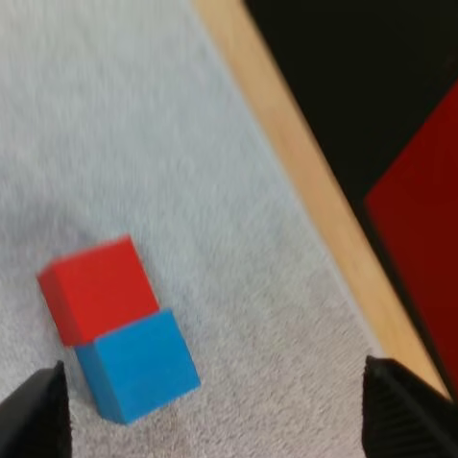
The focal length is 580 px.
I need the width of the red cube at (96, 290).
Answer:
The red cube at (96, 290): about 5.0 centimeters.
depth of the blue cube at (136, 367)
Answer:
25.6 centimeters from the camera.
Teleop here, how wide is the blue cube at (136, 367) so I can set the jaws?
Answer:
My estimate is 5.1 centimeters.
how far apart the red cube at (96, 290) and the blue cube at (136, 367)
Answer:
It comes to 3.8 centimeters.
